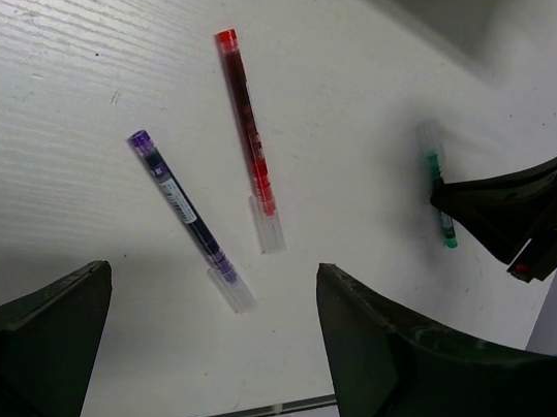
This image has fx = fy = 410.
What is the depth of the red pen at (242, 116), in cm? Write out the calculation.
Real size ≈ 14.2 cm
Edge pixels: (223, 32), (274, 251)
Apparent size = √((274 − 223)² + (251 − 32)²) = 225 px
Distance = focal length × real size ÷ apparent size = 410 × 14.2 ÷ 225 = 25.9 cm
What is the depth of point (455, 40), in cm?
32.1
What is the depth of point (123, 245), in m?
0.226
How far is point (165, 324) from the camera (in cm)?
25.5
